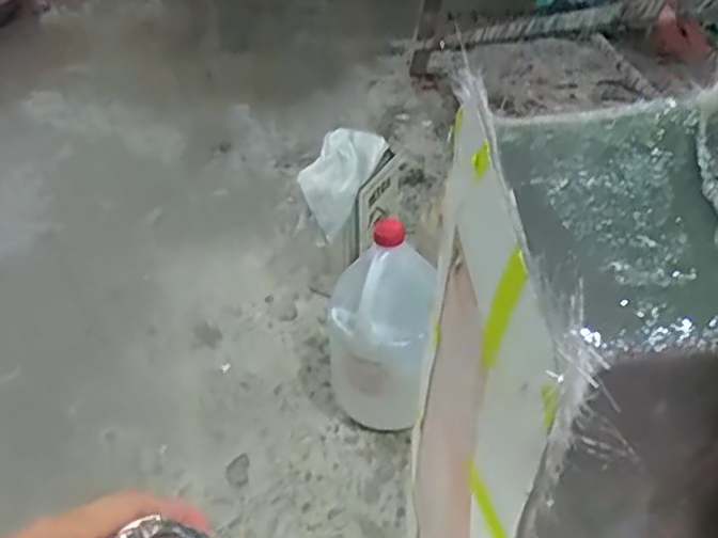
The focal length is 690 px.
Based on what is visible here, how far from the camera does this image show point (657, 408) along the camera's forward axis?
1.059 feet

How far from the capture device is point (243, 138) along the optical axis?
5.416 feet

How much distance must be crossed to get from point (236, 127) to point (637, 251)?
4.781 feet

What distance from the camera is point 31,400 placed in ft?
3.40

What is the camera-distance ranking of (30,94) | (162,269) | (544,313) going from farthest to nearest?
(30,94) → (162,269) → (544,313)

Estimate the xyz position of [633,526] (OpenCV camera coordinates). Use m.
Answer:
(0.145, 0.137, 0.363)

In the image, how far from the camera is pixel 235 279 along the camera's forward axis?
1273 mm

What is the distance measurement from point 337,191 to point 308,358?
276mm

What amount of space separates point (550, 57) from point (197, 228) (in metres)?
1.11

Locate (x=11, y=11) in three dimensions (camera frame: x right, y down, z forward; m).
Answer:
(-1.111, -0.825, 2.194)

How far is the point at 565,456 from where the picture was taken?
245 mm

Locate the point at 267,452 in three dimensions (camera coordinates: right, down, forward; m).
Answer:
(-0.130, 0.262, 0.980)

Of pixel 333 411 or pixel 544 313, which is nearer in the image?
pixel 544 313

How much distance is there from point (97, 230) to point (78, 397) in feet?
1.43

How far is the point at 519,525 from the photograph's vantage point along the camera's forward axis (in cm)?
28.5

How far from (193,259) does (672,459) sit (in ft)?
3.63

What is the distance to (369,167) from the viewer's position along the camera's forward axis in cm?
109.7

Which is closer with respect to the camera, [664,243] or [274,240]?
[664,243]

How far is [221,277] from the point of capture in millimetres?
1288

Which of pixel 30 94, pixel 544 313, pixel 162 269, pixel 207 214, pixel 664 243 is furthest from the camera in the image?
pixel 30 94

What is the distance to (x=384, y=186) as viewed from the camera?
1.15 meters

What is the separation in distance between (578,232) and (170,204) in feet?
4.04

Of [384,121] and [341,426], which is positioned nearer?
[341,426]
